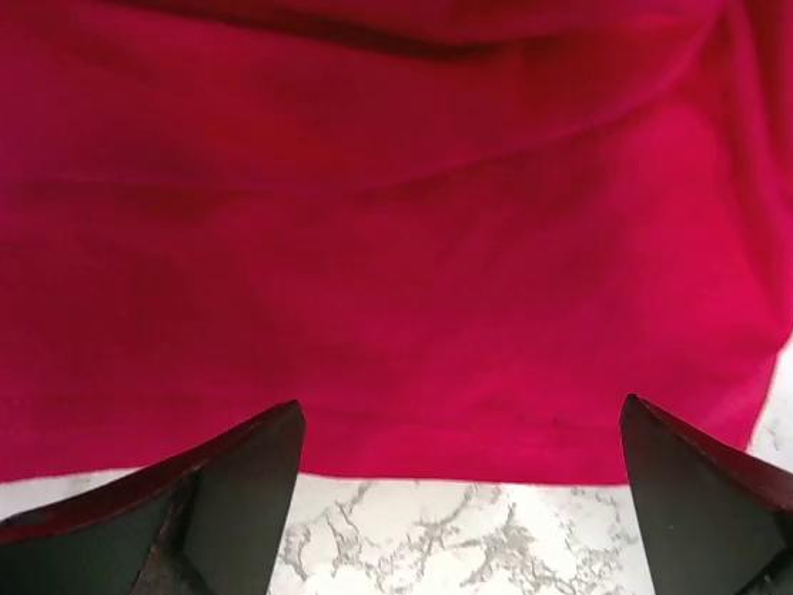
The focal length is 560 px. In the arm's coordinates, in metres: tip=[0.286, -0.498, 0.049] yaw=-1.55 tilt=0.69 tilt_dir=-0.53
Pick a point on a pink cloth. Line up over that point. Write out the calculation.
Pink cloth: at (454, 224)
Where the gripper would land: (422, 378)
Gap right in the picture ≈ 0.010 m
Gap up in the picture ≈ 0.047 m
Picture right, in the arm's axes = (cos(yaw), sin(yaw)) = (cos(-1.55), sin(-1.55)) = (0.021, -1.000)
Picture up, in the arm's axes = (-sin(yaw), cos(yaw)) = (1.000, 0.021)
Move = gap right · picture right + gap up · picture up = 0.010 · (0.021, -1.000) + 0.047 · (1.000, 0.021) = (0.047, -0.009) m
Target = tip + move = (0.286, -0.498) + (0.047, -0.009) = (0.333, -0.507) m
Length of the move = √(0.047² + (-0.009)²) = 0.048 m
Lined up before the move (within 0.02 m)? 0.048 ≥ 0.02, so no
